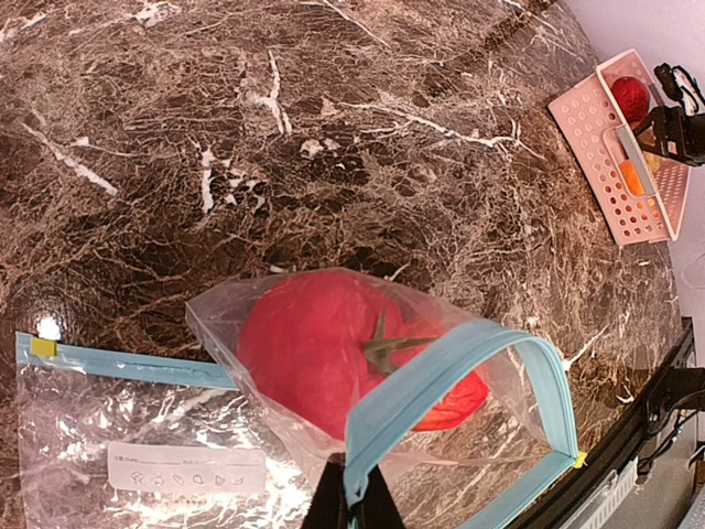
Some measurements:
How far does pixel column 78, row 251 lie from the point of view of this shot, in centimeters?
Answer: 17 cm
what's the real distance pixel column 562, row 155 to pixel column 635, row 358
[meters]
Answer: 0.27 m
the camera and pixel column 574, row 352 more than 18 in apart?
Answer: No
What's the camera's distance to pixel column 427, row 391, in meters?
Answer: 0.08 m
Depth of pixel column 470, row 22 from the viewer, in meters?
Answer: 0.34 m
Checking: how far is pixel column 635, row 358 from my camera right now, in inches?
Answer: 15 in
